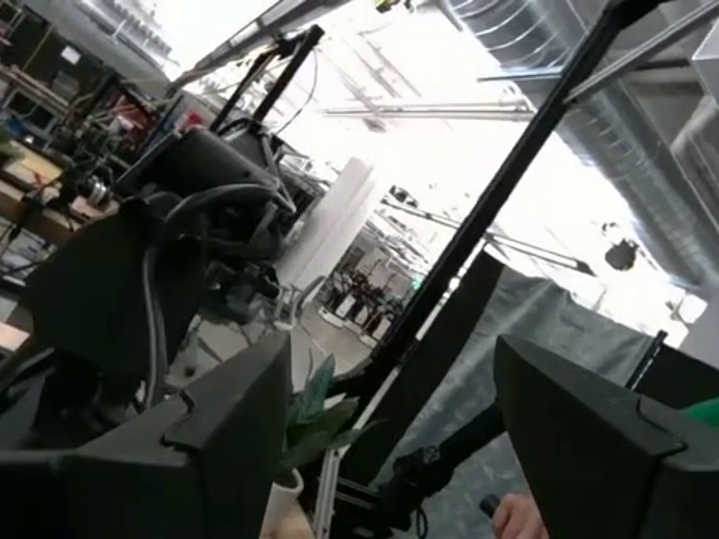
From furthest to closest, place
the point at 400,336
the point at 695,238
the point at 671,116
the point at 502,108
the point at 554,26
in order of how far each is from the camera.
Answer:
the point at 502,108
the point at 695,238
the point at 671,116
the point at 554,26
the point at 400,336

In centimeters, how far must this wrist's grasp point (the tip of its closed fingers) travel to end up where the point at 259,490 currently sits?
4.2

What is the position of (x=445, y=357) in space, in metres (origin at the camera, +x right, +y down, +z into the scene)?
(0.488, 0.498, 2.753)

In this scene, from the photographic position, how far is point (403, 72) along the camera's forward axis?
4.413 meters

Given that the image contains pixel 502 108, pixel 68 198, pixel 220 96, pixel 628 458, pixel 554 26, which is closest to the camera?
pixel 628 458

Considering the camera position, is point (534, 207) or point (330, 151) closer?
point (534, 207)

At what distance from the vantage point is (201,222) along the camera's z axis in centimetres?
26.0

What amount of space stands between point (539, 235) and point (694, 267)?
1194mm

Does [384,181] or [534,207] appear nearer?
[534,207]

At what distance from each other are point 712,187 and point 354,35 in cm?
311.7

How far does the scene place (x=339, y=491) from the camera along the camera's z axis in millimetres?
893

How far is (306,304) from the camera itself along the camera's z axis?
17.519 ft

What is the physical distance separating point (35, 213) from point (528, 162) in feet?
4.510

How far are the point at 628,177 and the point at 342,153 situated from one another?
308.6 cm

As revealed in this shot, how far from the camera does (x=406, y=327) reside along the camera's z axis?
826 mm

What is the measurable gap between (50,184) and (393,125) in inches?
156.12

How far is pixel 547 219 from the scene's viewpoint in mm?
4078

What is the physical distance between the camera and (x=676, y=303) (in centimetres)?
351.1

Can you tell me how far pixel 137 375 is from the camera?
0.827 ft

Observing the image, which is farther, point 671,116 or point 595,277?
point 595,277

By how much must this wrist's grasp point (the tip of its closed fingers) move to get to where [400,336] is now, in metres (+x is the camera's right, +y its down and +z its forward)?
(0.060, 0.093, 0.715)

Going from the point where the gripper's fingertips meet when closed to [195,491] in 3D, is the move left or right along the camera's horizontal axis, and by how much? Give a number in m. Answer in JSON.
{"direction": "left", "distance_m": 0.029}

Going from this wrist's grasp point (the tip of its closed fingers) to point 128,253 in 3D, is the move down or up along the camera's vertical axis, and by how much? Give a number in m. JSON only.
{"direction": "up", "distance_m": 0.028}

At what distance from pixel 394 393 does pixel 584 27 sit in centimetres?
219.2

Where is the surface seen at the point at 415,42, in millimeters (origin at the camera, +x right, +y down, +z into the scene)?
(442, -1789, 3826)

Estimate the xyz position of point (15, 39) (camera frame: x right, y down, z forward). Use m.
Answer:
(-3.498, -2.339, 4.906)

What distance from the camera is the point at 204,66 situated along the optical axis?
4852 millimetres
